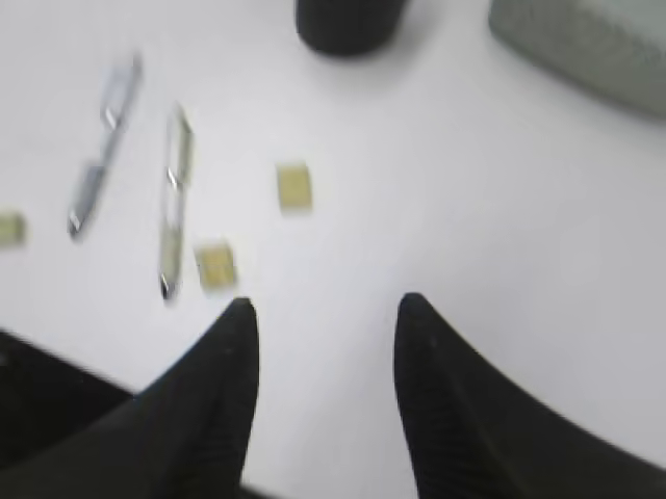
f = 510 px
Q1. Between the point at x=542, y=382 and the point at x=533, y=465, how far is it, in meters?
A1. Approx. 0.31 m.

Q2. Please tell me the depth of the point at x=30, y=226 as seen from the camera. [meters]
A2. Approx. 0.33 m.

Q3. From this vantage point, how far off is the point at x=190, y=132, in meters?
A3. Approx. 0.34 m.

Q4. Depth of the point at x=542, y=382 from the viewer, in meters?
A4. Approx. 0.34 m.

Q5. Please compute the straight-line distance between the point at x=597, y=305 and the point at x=30, y=226. [meters]
A5. Approx. 0.37 m.

Q6. How far is the point at x=533, y=465 from where the picture was taken, in meters?
A6. Approx. 0.06 m.

Q7. What's the camera's distance to the point at x=597, y=305, in meters?
A7. Approx. 0.35 m.

